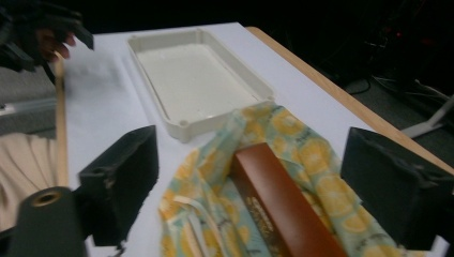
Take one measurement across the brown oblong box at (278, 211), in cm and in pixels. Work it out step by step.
Real size ≈ 6.3 cm
Endpoints: (258, 226), (302, 194)
Size in pixels = √((302 - 258)² + (226 - 194)²) = 54 px
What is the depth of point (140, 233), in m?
0.266
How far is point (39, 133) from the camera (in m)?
1.142
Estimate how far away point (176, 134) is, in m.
0.359
